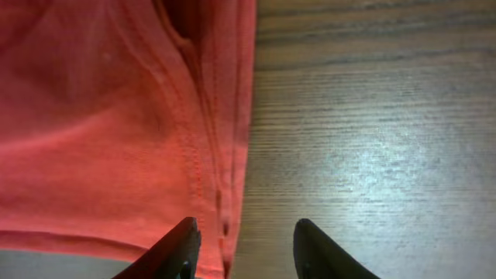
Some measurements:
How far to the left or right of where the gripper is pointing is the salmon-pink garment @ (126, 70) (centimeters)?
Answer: 5.3 cm left
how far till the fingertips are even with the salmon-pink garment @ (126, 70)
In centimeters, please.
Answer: 4.2 cm
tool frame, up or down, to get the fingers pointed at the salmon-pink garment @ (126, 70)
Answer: up
